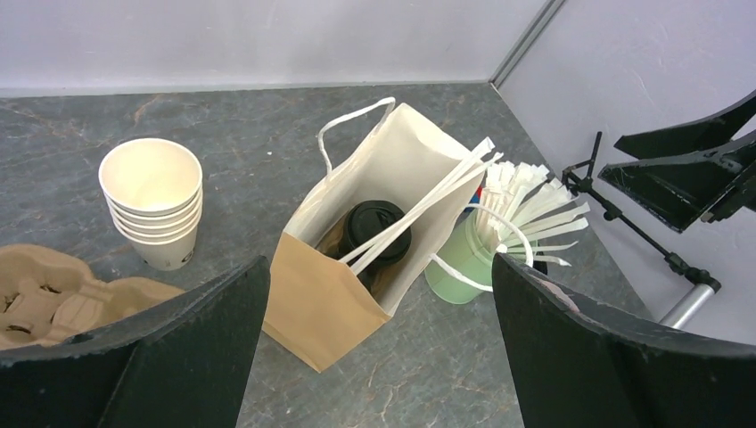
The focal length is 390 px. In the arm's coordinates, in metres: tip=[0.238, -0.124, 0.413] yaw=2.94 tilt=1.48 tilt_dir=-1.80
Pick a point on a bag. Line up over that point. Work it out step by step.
Bag: at (324, 314)
Going straight down, the gripper lands at: (271, 405)
Error right in the picture ≈ 0.022 m
Error up in the picture ≈ 0.058 m
Picture right, in the arm's axes = (cos(yaw), sin(yaw)) = (cos(2.94), sin(2.94)) = (-0.980, 0.200)
Picture up, in the arm's axes = (-sin(yaw), cos(yaw)) = (-0.200, -0.980)
Move = error right · picture right + error up · picture up = 0.022 · (-0.980, 0.200) + 0.058 · (-0.200, -0.980) = (-0.033, -0.052) m
Goal = tip + move = (0.238, -0.124) + (-0.033, -0.052) = (0.205, -0.176) m
Length of the move = √((-0.033)² + (-0.052)²) = 0.062 m
Already lined up (within 0.02 m)? 0.062 ≥ 0.02, so no
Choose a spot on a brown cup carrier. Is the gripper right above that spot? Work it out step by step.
Brown cup carrier: at (61, 303)
Going straight down, the gripper lands at: (271, 405)
Error right in the picture ≈ -0.242 m
Error up in the picture ≈ 0.084 m
Picture right, in the arm's axes = (cos(yaw), sin(yaw)) = (cos(2.94), sin(2.94)) = (-0.980, 0.200)
Picture up, in the arm's axes = (-sin(yaw), cos(yaw)) = (-0.200, -0.980)
Move = error right · picture right + error up · picture up = -0.242 · (-0.980, 0.200) + 0.084 · (-0.200, -0.980) = (0.220, -0.131) m
Goal = tip + move = (0.238, -0.124) + (0.220, -0.131) = (0.458, -0.255) m
Length of the move = √(0.220² + (-0.131)²) = 0.256 m
Lined up (within 0.02 m)? 0.256 ≥ 0.02, so no
